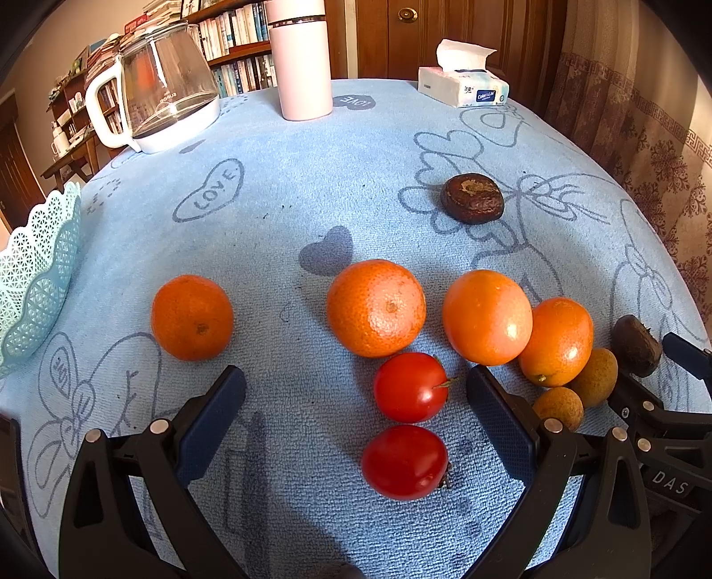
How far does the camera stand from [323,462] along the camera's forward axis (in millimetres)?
88

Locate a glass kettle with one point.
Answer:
(165, 90)

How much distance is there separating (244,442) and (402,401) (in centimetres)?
6.5

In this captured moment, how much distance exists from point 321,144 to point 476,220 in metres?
0.157

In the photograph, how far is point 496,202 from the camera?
14.7 cm

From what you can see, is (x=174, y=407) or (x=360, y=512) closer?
(x=360, y=512)

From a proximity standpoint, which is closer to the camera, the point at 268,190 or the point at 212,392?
the point at 212,392

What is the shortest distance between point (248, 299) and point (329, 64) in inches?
11.17

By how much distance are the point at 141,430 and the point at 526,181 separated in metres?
0.322

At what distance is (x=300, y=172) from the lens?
19.8cm

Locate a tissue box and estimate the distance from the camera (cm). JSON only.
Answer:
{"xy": [463, 85], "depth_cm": 27.3}

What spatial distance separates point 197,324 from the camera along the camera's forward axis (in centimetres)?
9.6

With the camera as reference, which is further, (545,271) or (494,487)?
(545,271)

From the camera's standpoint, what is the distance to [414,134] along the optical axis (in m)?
0.234

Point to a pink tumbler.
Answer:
(300,57)

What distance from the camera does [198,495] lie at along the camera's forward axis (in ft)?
0.245

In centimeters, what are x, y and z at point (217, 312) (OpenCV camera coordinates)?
(-5.6, 0.8, 10.3)

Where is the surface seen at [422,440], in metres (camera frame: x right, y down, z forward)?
(0.022, 0.047, 0.077)

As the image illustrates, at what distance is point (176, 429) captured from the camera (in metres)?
0.063

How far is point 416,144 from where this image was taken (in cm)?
22.1

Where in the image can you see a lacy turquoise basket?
(33, 271)
